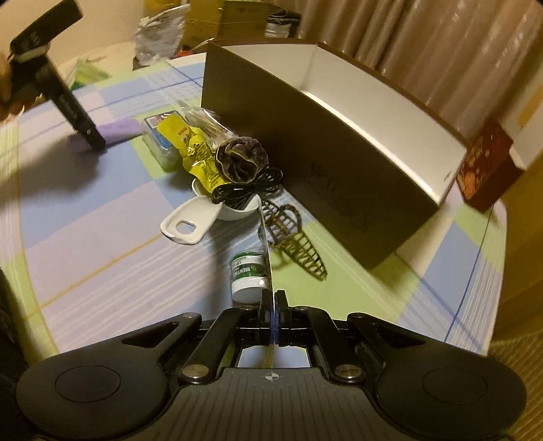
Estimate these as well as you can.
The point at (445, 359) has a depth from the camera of five centimetres.
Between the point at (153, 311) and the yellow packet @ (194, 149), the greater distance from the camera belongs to the yellow packet @ (194, 149).
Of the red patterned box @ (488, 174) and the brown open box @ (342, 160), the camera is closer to the brown open box.
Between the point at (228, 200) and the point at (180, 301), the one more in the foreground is the point at (180, 301).
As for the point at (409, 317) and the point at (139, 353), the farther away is the point at (409, 317).
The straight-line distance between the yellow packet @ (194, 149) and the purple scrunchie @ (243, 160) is five centimetres.
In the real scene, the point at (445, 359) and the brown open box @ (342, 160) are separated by twenty centimetres, point to point.
